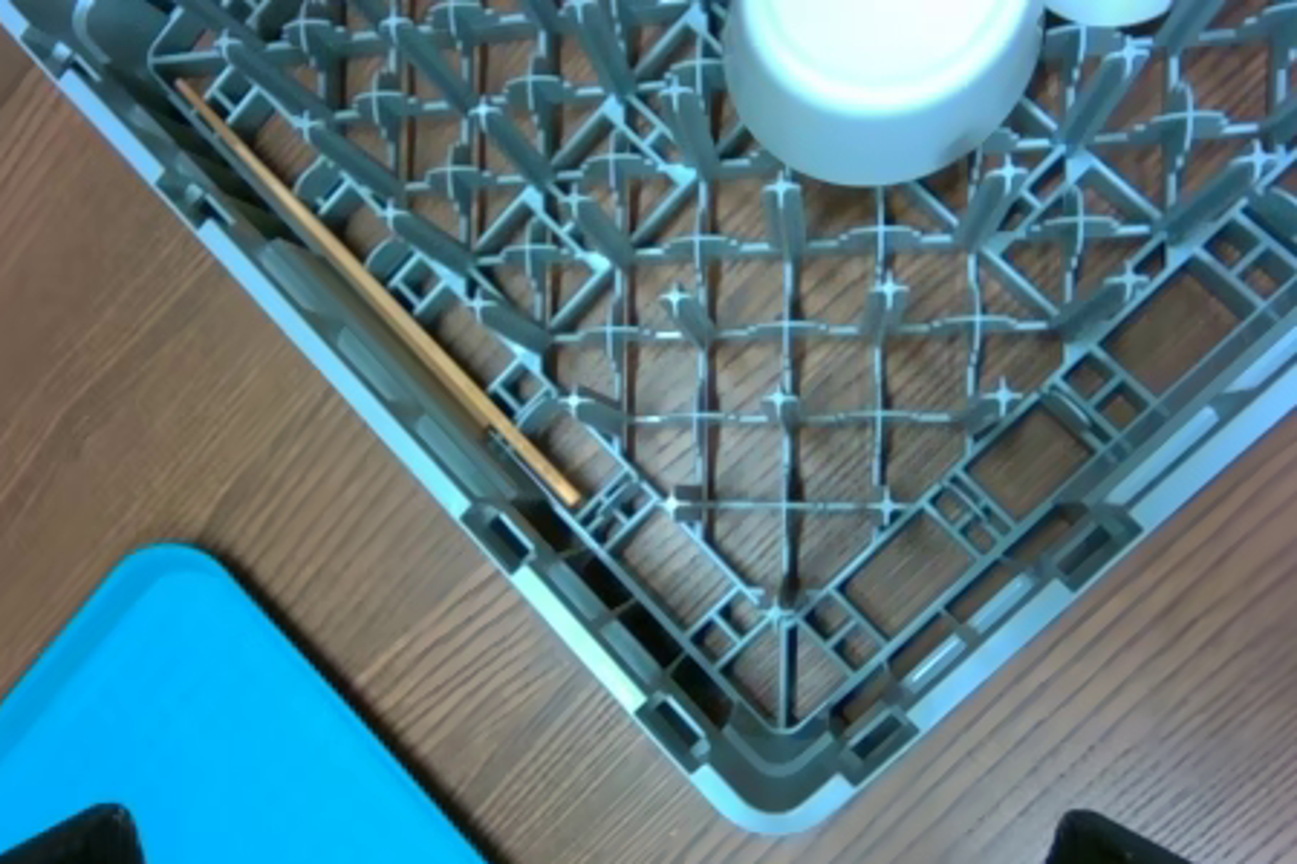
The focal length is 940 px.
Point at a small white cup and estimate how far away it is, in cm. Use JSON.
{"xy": [876, 85], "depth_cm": 31.5}
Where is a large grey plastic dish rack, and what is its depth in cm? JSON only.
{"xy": [1070, 313], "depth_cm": 36.8}
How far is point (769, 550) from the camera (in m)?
0.409
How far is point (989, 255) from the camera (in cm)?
38.3
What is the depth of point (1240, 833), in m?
0.375
